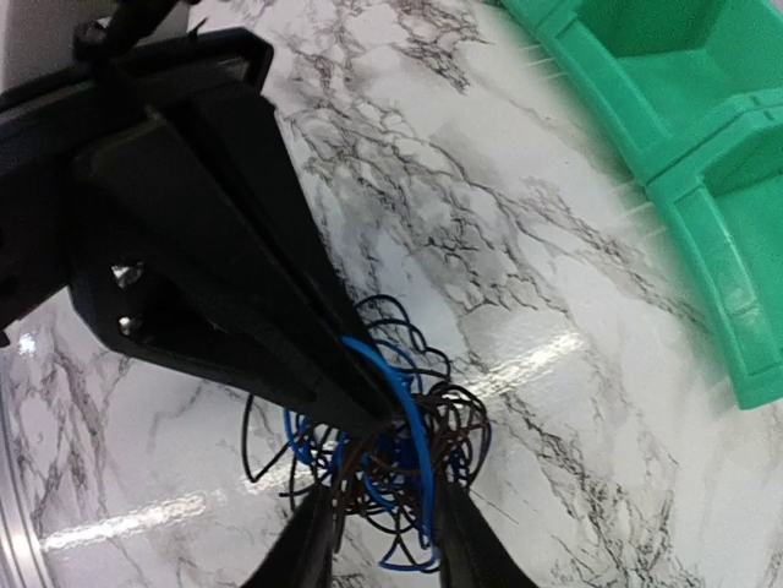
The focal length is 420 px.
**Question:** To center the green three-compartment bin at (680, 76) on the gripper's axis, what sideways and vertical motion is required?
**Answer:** 22 cm to the right; 13 cm up

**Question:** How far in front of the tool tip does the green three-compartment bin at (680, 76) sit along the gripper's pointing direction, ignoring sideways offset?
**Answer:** approx. 21 cm

